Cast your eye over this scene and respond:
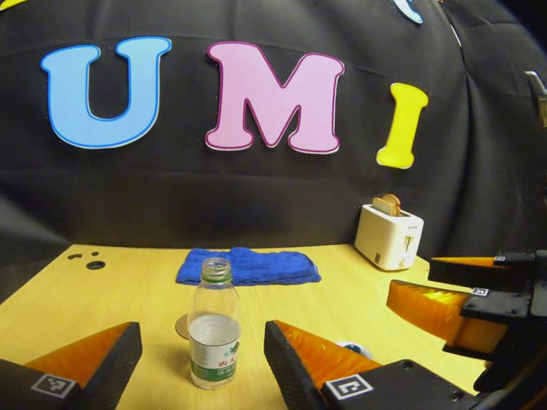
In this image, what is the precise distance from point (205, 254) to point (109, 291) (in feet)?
0.895

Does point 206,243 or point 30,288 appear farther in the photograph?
point 206,243

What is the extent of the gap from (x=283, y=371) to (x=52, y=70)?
770 mm

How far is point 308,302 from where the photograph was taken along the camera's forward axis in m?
0.528

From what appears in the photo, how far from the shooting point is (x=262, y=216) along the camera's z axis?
70.9 cm

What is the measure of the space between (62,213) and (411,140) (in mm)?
1099

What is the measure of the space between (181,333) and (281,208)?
0.450 m

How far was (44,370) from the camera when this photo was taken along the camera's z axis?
5.6cm

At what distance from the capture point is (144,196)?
0.594 meters

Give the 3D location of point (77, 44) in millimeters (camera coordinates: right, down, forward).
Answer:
(-436, -470, 384)

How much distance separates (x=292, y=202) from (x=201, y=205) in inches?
9.81

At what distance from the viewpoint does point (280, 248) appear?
2.522 ft

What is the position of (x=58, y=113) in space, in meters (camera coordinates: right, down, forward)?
(-0.499, -0.267, 0.433)

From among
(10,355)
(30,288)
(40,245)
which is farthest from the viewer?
(40,245)

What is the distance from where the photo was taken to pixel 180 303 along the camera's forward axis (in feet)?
1.542

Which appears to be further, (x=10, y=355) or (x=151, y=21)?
(x=151, y=21)

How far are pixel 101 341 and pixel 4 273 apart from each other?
2.560 ft

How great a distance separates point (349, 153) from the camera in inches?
28.22

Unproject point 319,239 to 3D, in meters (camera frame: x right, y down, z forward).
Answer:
(0.149, 0.118, 0.803)

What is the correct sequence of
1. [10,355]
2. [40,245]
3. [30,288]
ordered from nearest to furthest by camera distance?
[10,355] < [30,288] < [40,245]

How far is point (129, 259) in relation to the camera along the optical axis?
0.612 m

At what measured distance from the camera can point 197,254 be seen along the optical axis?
0.653m
